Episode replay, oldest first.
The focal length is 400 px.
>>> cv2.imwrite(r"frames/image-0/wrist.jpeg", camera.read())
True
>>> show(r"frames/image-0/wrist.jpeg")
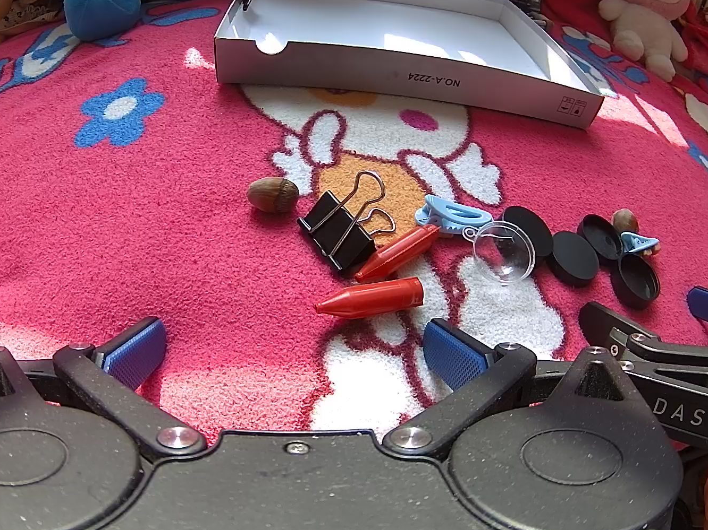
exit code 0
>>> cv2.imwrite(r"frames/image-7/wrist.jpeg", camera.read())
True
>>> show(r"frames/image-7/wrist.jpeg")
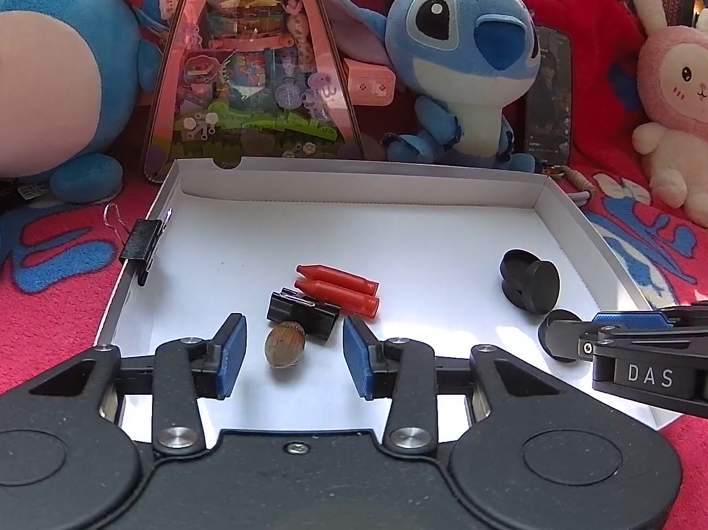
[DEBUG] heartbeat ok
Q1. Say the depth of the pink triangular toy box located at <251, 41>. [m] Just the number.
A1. 0.266

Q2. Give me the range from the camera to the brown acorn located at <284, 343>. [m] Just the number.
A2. 0.172

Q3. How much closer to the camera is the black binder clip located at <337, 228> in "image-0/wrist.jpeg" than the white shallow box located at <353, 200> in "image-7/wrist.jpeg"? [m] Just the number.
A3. 0.118

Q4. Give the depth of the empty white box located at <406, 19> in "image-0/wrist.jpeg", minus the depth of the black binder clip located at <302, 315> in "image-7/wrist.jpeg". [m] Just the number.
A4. 0.170

